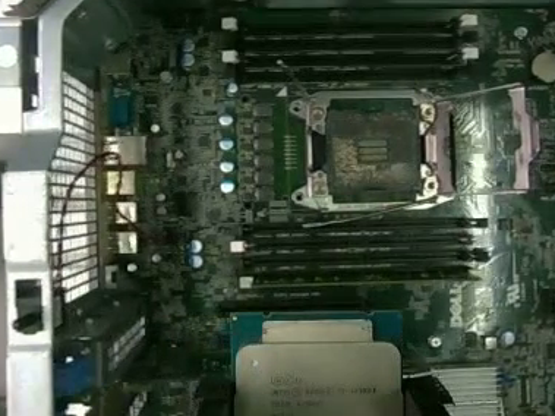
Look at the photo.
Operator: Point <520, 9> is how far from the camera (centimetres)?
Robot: Maybe 36.9 centimetres.
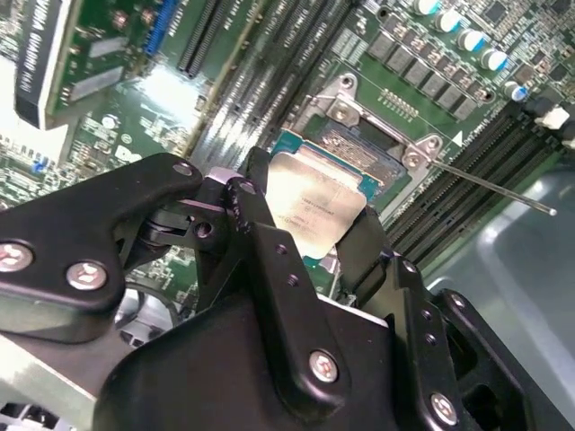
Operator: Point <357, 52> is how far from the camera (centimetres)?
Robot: Maybe 16.6 centimetres.
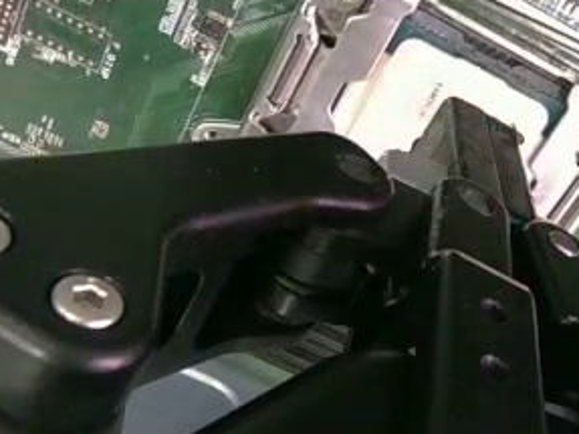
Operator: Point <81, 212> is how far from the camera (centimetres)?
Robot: Maybe 8.4 centimetres.
